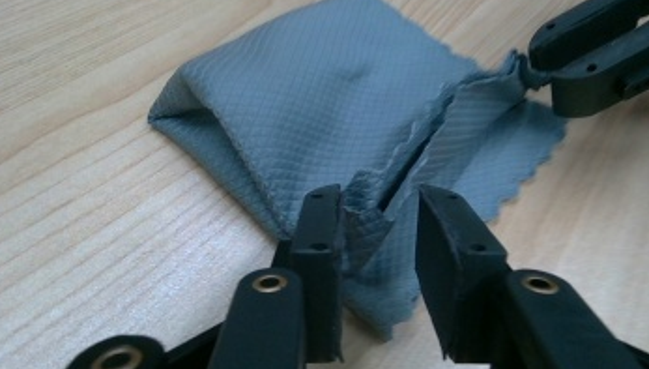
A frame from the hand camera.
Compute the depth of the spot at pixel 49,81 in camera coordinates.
Approximately 153 millimetres.

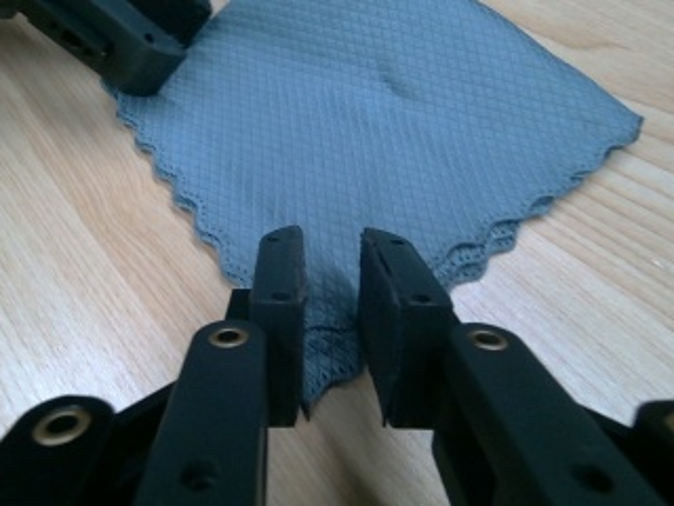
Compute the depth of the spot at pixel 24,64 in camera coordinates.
Approximately 158 millimetres.

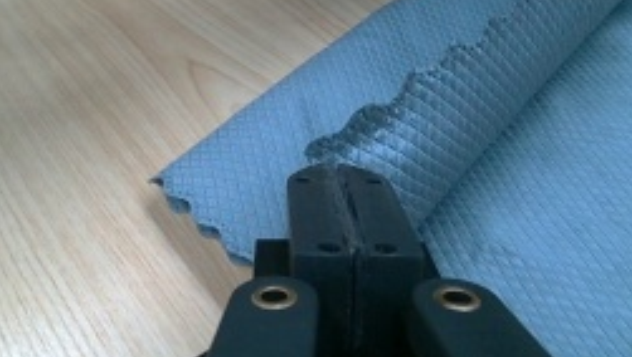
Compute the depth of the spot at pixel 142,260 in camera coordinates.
Approximately 150 millimetres.

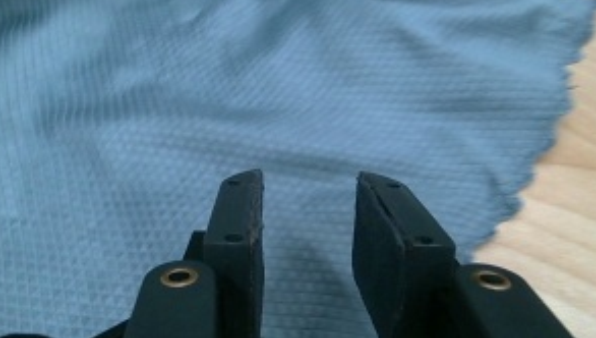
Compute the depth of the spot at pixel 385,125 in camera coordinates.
Approximately 149 millimetres.

